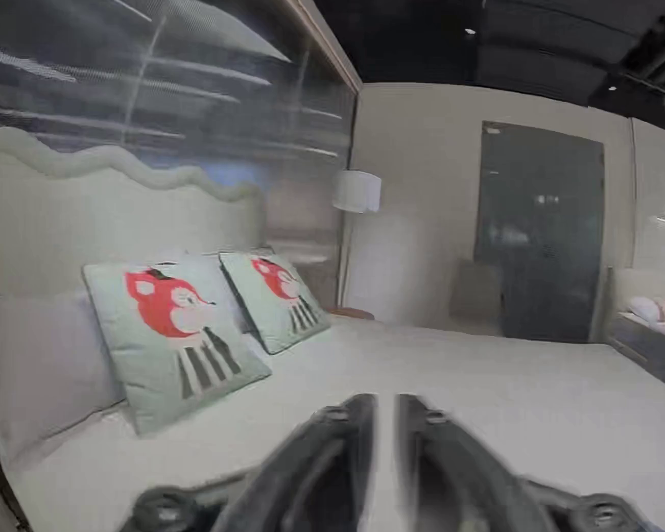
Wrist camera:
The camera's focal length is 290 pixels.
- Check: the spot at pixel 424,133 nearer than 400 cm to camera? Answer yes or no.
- Yes
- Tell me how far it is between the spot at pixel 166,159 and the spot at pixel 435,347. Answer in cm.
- About 132.0 cm
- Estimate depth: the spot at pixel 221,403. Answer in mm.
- About 617 mm
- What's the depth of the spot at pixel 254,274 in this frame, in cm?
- About 106.1 cm
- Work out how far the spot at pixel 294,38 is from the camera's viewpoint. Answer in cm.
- About 169.0 cm
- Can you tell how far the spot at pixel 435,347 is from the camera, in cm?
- About 106.6 cm
